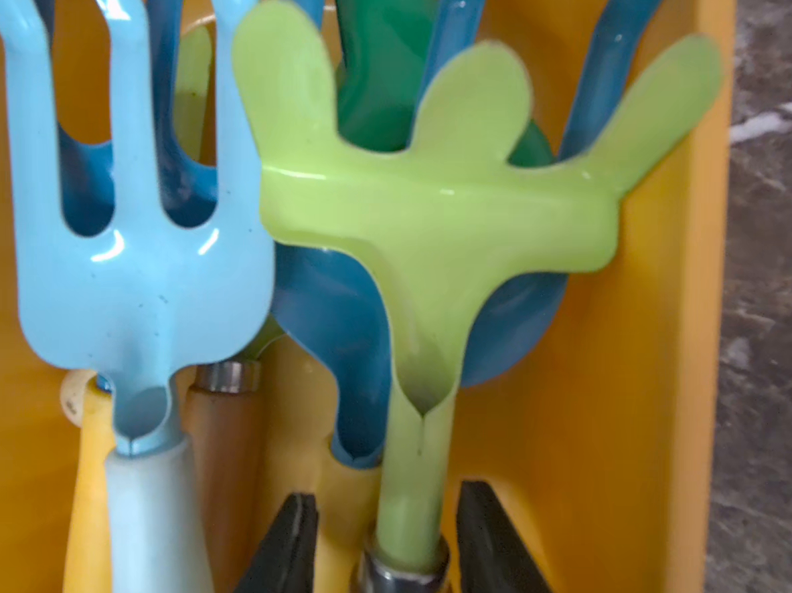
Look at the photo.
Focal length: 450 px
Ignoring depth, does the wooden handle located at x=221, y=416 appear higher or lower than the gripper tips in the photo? higher
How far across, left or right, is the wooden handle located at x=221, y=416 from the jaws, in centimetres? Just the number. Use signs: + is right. -4.8
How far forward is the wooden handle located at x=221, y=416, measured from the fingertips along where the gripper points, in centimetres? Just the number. 3.3
